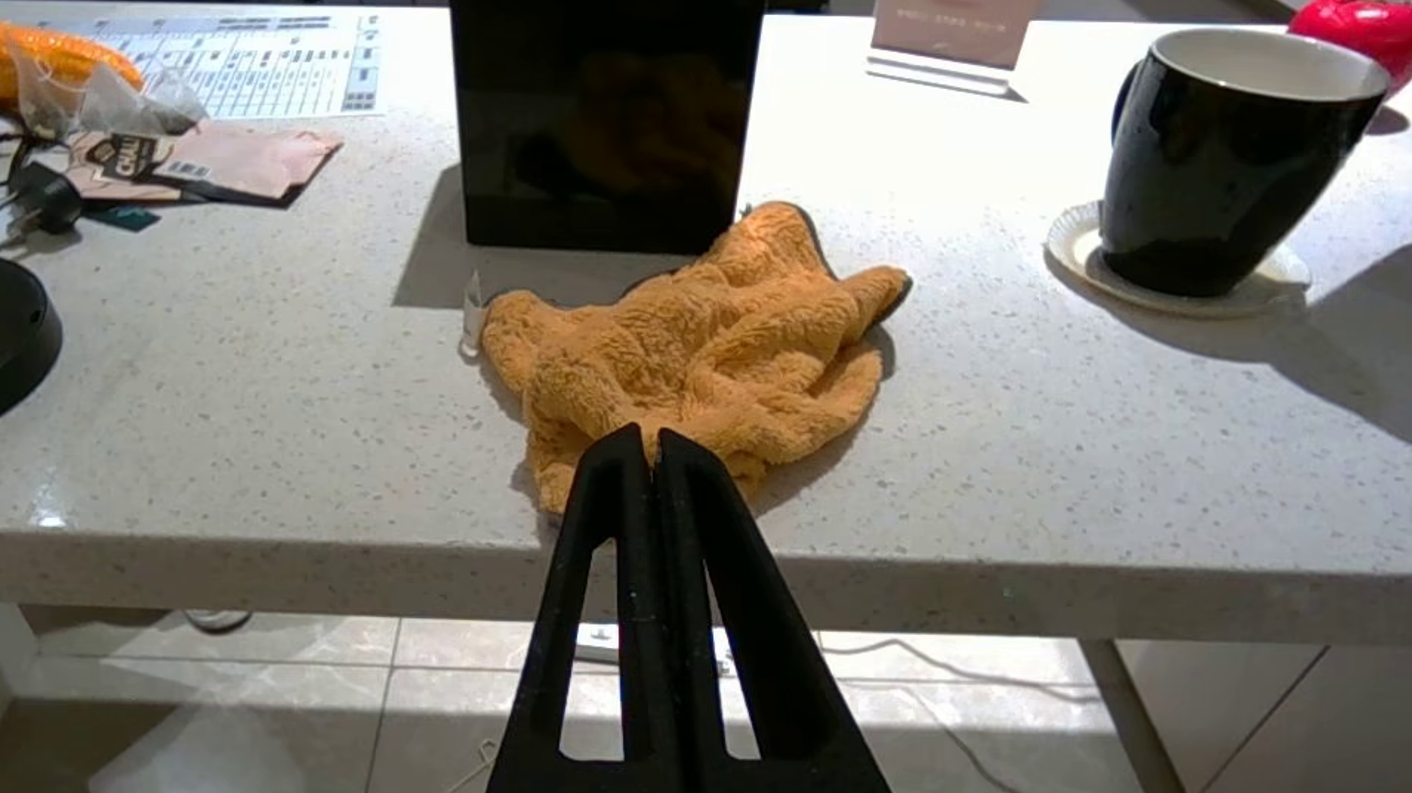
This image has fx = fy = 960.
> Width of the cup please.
Roughly 9.7 centimetres
